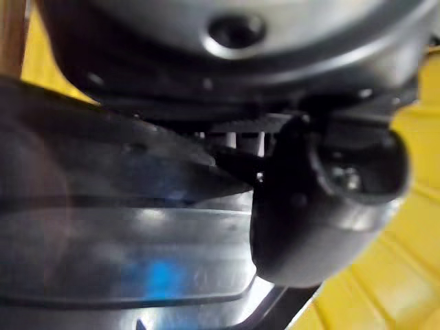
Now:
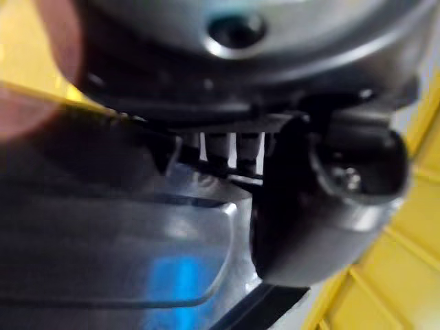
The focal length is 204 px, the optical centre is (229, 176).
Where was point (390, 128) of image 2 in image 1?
on the gripper
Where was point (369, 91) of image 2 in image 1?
on the gripper
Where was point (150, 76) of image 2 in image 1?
on the gripper
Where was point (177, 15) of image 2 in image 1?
on the gripper
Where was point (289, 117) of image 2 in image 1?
on the gripper
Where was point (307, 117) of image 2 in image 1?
on the gripper
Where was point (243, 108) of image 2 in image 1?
on the gripper
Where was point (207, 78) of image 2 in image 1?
on the gripper
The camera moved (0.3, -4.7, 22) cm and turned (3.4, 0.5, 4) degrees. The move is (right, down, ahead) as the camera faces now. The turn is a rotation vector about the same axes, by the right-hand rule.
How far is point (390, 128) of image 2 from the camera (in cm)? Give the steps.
In image 1: it moves with the camera, so can't triangulate
Depth ≈ 5.2 cm
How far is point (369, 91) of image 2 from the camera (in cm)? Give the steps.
In image 1: it moves with the camera, so can't triangulate
Depth ≈ 4.9 cm
